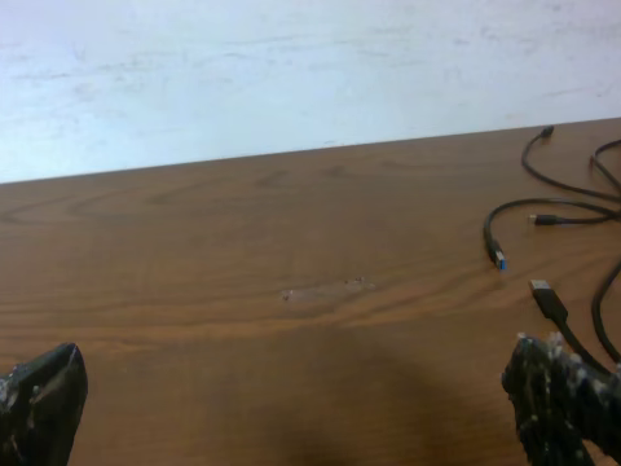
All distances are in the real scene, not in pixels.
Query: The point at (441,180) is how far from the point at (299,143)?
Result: roughly 208 mm
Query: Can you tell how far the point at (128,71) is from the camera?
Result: roughly 525 mm
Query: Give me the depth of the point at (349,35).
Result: roughly 536 mm
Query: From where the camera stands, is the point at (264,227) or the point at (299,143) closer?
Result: the point at (264,227)
